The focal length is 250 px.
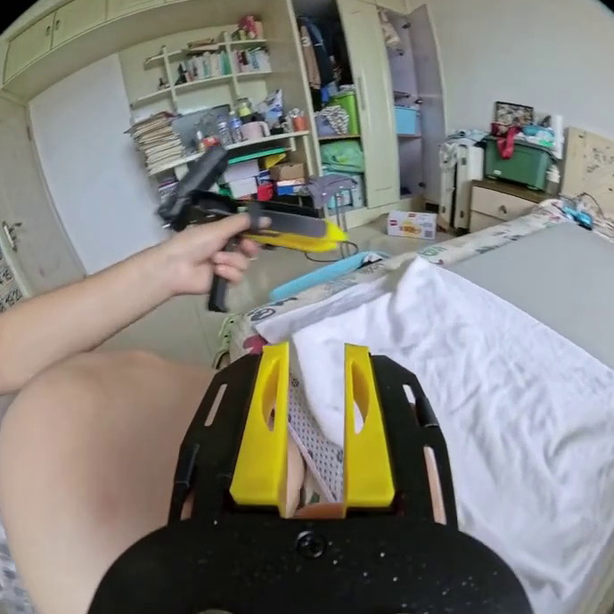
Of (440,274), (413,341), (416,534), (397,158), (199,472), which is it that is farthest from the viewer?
(397,158)

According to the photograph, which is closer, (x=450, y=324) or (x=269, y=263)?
(x=450, y=324)

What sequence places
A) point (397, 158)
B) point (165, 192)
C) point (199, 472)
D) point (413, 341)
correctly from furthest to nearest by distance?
point (397, 158)
point (165, 192)
point (413, 341)
point (199, 472)

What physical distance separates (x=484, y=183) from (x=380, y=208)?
102.8cm

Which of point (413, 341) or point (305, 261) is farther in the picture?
point (305, 261)

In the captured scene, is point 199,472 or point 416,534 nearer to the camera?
point 416,534

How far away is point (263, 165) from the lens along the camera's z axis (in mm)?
2028

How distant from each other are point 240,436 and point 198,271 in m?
0.249

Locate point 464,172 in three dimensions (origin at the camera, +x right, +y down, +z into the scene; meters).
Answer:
(1.144, -1.052, 1.535)

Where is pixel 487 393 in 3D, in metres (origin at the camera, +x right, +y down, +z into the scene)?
(0.208, 0.091, 0.230)

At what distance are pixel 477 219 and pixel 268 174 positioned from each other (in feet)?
5.589

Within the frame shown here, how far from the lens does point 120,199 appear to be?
1.708 m

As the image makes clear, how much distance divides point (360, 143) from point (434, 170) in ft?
2.753

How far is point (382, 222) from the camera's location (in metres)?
2.275

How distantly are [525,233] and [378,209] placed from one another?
68.68 inches

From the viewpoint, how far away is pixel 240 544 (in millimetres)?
36

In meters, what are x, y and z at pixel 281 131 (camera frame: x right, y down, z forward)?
(-0.208, -1.404, 1.763)

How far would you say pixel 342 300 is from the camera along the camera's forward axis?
427mm

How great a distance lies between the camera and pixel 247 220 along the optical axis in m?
0.270

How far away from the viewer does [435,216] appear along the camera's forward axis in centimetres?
176.8

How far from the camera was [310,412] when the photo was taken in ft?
0.852

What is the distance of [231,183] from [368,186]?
1.189 m

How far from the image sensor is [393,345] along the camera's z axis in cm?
31.9
